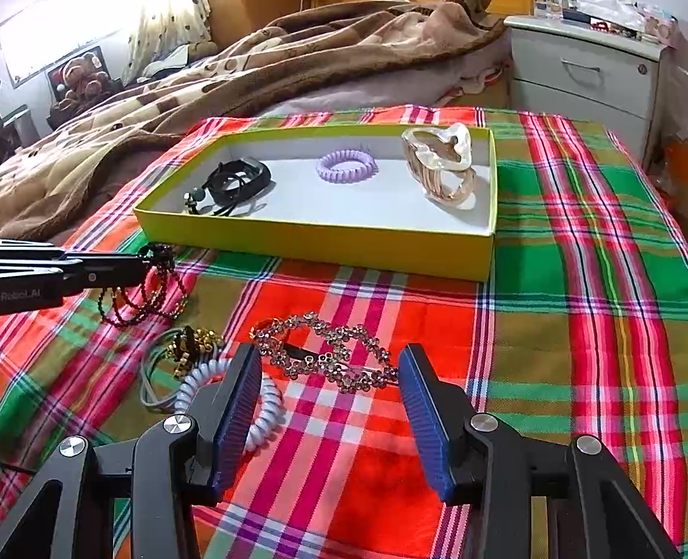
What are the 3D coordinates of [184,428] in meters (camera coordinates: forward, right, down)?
(0.073, -0.036, 0.034)

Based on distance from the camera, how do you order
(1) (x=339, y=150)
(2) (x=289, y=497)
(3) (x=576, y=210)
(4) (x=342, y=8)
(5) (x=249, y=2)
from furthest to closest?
(5) (x=249, y=2)
(4) (x=342, y=8)
(1) (x=339, y=150)
(3) (x=576, y=210)
(2) (x=289, y=497)

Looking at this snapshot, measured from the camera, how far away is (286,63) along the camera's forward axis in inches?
24.64

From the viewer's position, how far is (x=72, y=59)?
5.141 feet

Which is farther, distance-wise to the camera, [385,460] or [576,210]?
[576,210]

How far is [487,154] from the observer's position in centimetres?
28.2

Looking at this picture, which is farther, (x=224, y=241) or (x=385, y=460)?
(x=224, y=241)

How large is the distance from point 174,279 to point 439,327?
18.1 cm

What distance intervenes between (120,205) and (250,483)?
349 mm

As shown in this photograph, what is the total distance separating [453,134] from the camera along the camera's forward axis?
258 mm

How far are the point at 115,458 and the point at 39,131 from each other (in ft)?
9.066

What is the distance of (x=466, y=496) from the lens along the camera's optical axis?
0.218 feet

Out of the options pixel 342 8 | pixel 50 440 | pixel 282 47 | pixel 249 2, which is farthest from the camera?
pixel 249 2

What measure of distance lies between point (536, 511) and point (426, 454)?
77 millimetres

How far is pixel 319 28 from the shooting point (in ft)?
3.780

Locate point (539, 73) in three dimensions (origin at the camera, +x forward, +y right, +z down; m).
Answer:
(0.690, 0.478, -0.485)

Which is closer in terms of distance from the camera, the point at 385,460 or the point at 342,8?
the point at 385,460

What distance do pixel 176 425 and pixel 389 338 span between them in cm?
12.5

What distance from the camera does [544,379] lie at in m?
0.150

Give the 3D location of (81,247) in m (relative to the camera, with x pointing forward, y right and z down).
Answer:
(0.301, -0.264, -0.029)

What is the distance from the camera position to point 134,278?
7.87 inches

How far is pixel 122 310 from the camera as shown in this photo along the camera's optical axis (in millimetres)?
230

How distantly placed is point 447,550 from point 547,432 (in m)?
0.066
